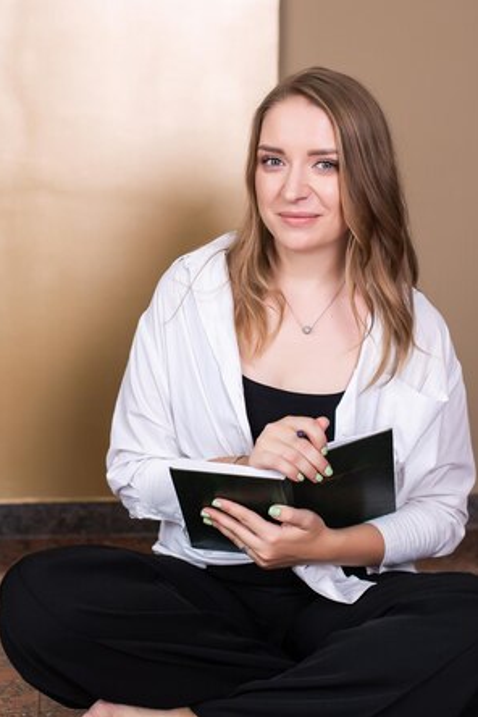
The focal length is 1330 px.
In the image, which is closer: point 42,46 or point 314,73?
point 314,73

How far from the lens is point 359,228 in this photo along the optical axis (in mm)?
2462

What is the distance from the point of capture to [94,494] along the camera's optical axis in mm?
3895

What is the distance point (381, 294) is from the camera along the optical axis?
8.22 ft

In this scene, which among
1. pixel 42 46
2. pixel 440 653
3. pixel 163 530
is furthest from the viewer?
pixel 42 46

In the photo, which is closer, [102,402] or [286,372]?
[286,372]

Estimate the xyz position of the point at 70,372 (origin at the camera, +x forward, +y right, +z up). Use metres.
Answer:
(3.82, -0.48, -0.04)

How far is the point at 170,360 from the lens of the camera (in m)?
2.48

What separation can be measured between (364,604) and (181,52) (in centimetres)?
193

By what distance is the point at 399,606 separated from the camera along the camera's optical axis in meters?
2.25

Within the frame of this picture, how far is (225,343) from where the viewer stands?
2460 millimetres

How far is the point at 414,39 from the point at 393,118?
0.78 ft

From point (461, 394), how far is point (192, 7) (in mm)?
1699

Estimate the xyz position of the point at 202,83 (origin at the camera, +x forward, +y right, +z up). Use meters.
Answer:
(3.74, -0.10, 0.78)

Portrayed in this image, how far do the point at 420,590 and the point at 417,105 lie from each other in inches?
78.9

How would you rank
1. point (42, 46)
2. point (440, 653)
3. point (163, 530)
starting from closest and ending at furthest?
point (440, 653) → point (163, 530) → point (42, 46)

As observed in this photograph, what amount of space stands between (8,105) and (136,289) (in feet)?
2.06

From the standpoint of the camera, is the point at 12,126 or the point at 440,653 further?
the point at 12,126

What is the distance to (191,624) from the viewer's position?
2282mm

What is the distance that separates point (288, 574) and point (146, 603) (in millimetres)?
303

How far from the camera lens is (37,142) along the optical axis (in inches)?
146

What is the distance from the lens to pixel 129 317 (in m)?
3.83

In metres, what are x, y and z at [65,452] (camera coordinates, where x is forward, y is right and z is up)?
(3.86, -0.50, -0.27)
